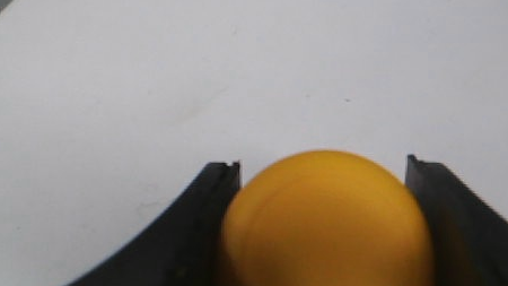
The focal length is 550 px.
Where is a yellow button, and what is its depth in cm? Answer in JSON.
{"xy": [325, 275], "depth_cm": 9.3}
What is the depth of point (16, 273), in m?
0.153
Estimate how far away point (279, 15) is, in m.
0.191
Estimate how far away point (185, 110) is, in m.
0.175
